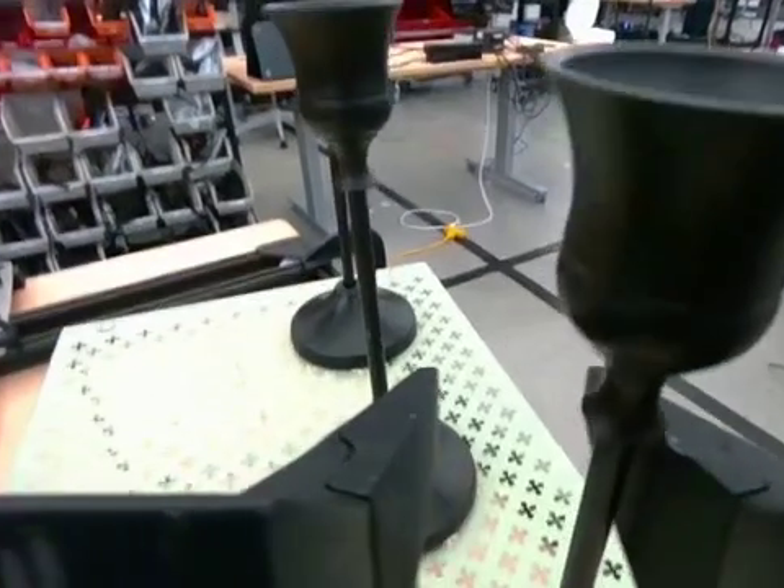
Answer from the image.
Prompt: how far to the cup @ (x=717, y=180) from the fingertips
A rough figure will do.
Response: Straight-line range from the fingertips to the cup @ (x=717, y=180): 62 millimeters.

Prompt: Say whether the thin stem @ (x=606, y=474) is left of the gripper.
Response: No

